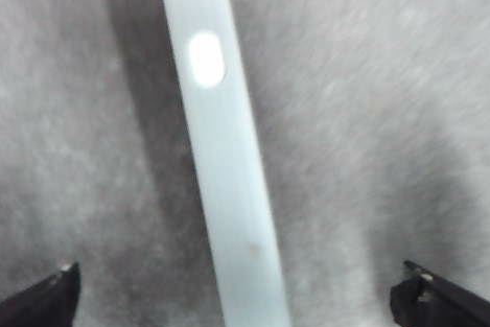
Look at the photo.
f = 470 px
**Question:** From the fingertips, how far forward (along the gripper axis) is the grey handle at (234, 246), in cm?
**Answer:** about 1.4 cm

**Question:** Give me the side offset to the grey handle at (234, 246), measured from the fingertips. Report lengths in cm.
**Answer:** 0.3 cm to the left

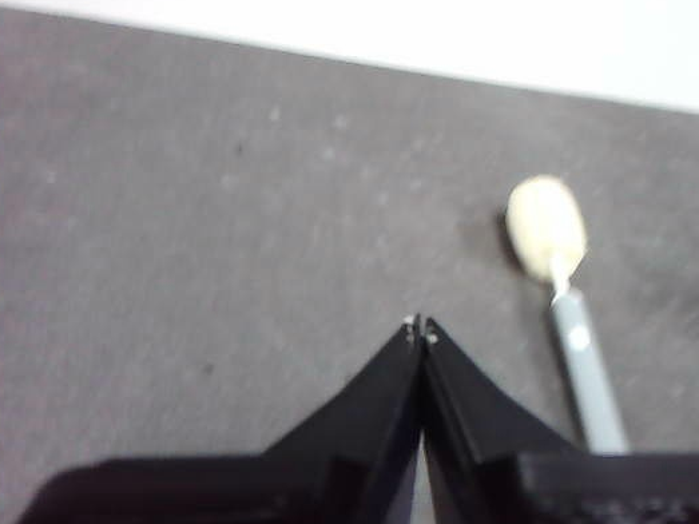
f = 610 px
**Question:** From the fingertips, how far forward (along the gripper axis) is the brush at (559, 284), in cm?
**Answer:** about 27.1 cm

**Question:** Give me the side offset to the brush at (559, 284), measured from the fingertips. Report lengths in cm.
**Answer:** 9.5 cm to the right

